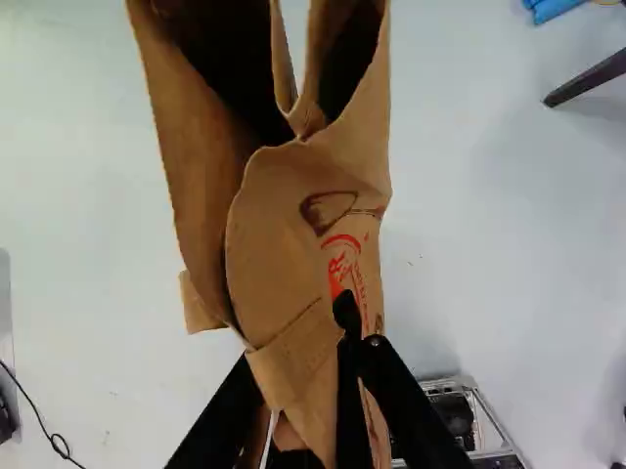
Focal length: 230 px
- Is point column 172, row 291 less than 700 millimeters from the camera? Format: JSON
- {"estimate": false}
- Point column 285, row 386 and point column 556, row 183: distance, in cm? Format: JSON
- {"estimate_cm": 96.6}
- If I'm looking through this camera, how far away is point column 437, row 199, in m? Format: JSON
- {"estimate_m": 0.742}
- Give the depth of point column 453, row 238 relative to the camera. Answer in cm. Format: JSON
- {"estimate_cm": 75.1}
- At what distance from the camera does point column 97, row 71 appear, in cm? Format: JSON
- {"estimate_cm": 83.5}
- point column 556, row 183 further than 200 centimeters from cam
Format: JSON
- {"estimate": false}
